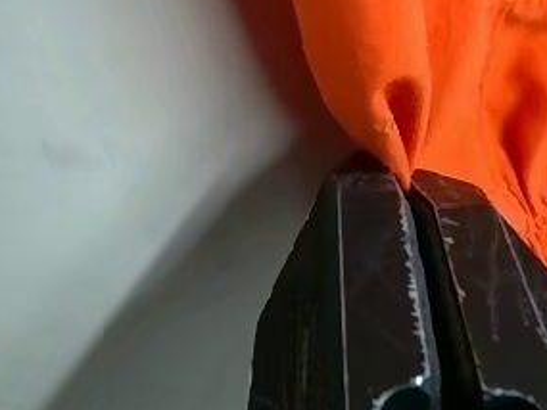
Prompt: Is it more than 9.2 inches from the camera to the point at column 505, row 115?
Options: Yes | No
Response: No

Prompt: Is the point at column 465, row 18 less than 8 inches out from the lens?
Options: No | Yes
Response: Yes

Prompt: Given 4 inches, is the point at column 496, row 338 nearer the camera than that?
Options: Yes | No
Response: Yes

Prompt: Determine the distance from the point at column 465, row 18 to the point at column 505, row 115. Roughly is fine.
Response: 1 inch

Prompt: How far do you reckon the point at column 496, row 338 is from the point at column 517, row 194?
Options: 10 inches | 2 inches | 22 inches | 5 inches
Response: 2 inches

